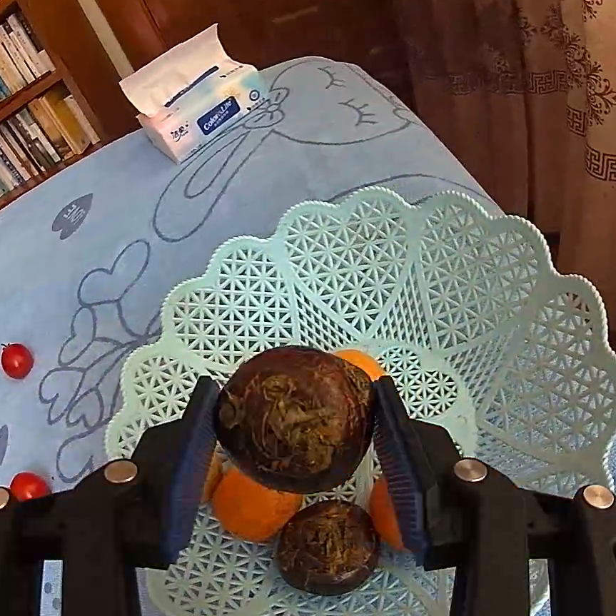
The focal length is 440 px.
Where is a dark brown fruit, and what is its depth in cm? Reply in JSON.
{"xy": [294, 418], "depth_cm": 10.1}
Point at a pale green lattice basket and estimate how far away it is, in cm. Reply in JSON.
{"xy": [510, 310], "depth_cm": 18.1}
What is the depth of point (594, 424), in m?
0.121
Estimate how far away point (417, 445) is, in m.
0.086
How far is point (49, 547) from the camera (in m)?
0.062
